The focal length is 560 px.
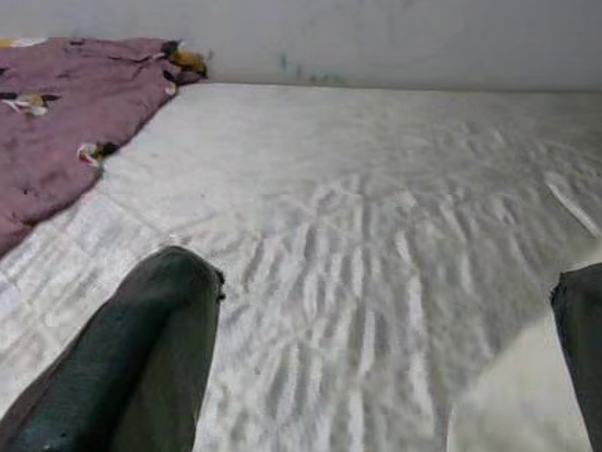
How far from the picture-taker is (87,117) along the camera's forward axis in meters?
1.13

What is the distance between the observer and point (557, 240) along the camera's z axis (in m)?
0.74

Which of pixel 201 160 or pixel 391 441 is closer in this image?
pixel 391 441

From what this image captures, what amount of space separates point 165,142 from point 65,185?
9.15 inches

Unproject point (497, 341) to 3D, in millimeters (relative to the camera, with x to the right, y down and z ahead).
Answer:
(204, 120, 564)

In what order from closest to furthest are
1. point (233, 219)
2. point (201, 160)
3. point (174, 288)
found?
point (174, 288) < point (233, 219) < point (201, 160)

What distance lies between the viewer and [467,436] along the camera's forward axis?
42.8cm

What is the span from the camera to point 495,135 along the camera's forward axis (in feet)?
3.57

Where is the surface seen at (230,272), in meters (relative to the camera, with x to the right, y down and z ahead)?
(-0.084, 0.057, 0.689)

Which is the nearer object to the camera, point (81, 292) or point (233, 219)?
point (81, 292)

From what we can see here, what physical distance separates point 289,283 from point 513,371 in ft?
1.02

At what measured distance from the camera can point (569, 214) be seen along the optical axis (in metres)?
0.80

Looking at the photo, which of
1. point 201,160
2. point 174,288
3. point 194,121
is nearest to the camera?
point 174,288

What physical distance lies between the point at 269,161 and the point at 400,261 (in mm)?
367

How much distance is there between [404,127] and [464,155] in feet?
0.58

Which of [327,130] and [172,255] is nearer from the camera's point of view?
[172,255]

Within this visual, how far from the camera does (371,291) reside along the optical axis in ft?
2.12

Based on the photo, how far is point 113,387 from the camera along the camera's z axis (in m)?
0.06

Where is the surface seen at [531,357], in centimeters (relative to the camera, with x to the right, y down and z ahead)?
(17.3, 9.9, 40.6)

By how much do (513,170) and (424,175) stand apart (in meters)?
0.16

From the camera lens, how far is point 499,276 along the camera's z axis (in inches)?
26.25

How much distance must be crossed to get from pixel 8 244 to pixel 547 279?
2.224 feet

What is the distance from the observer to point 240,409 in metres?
0.49
